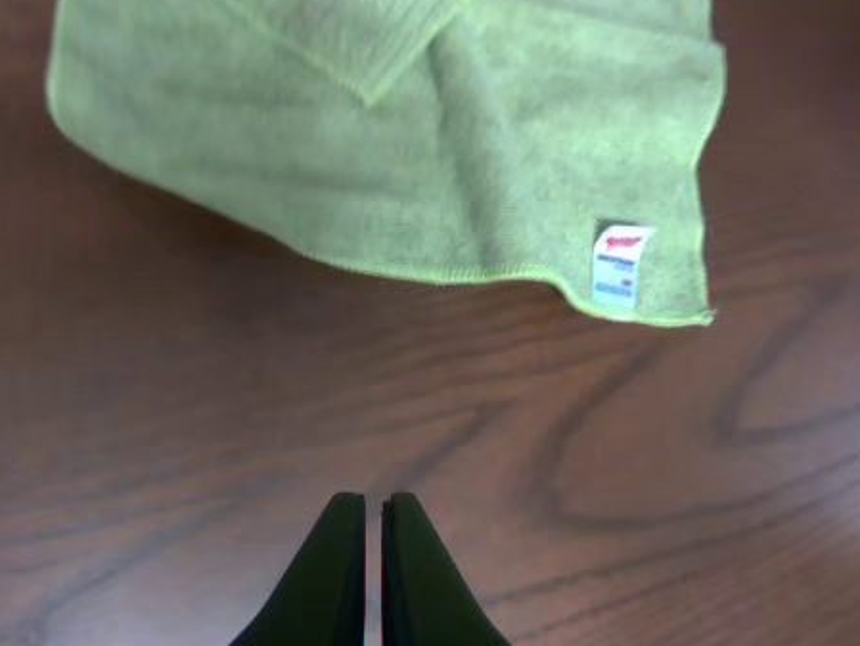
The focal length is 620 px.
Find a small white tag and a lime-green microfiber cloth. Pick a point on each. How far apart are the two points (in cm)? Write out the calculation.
Small white tag: at (621, 242), depth ≈ 27.4 cm
Lime-green microfiber cloth: at (437, 112), depth ≈ 26.7 cm
Gap in the image plane ≈ 9.9 cm
Depth gap = 27.4 - 26.7 = 0.7 cm
Total distance = √(gap in the image plane² + depth gap²) = √(9.9² + 0.7²) = 9.9 cm
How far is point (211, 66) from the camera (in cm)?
25.2
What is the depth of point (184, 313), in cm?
23.5
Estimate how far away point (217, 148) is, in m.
0.240
